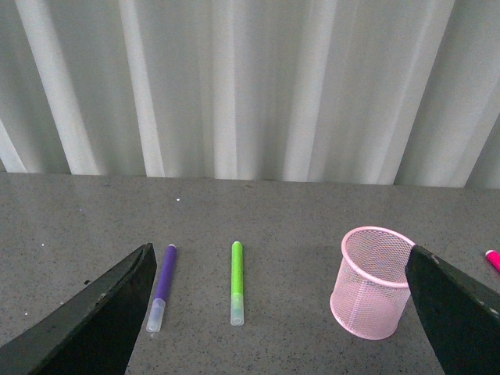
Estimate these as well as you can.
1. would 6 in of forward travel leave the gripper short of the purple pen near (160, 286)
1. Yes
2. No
1.
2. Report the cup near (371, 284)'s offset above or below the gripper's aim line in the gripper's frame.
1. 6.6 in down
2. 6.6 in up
1.
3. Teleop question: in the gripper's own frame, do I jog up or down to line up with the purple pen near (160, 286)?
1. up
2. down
2.
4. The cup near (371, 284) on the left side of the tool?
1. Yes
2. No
2.
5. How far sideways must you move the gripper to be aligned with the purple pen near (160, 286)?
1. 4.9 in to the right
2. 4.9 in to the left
2.
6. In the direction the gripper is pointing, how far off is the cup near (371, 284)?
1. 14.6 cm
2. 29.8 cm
1.
